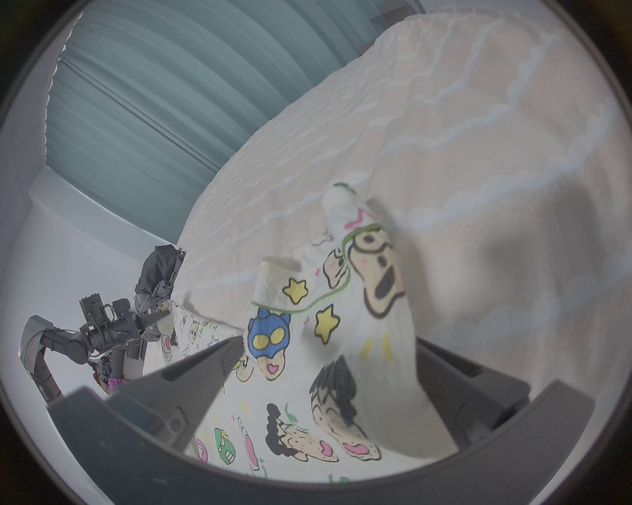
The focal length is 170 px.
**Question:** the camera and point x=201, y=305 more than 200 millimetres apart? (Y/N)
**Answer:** Y

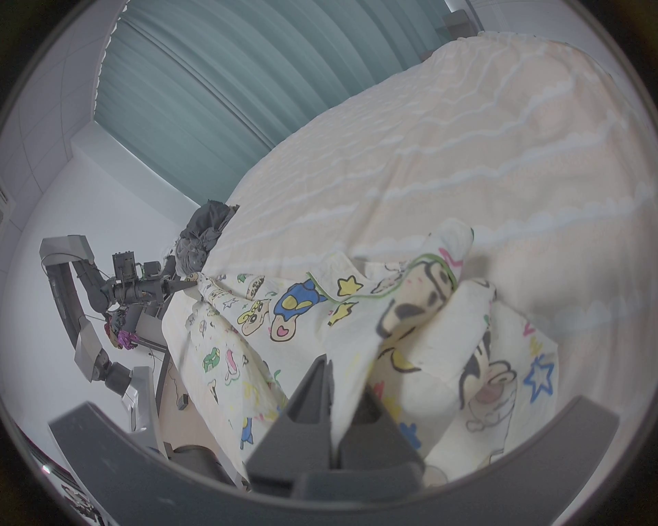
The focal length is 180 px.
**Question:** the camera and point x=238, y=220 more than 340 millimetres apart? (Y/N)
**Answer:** Y

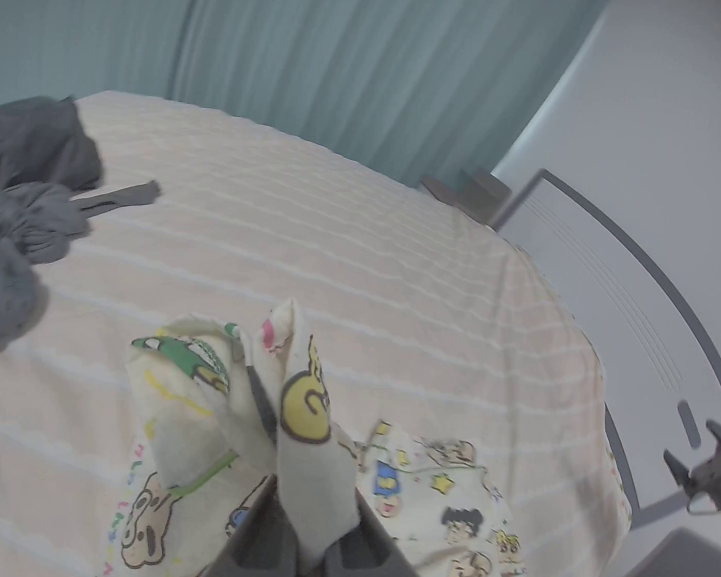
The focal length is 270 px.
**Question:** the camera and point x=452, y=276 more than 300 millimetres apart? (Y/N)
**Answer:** Y

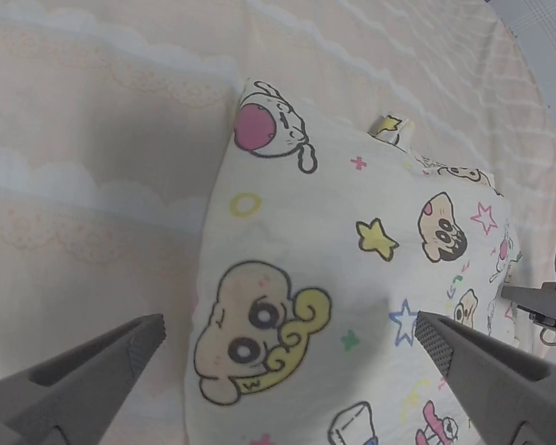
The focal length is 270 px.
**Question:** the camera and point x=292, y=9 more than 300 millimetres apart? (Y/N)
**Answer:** N

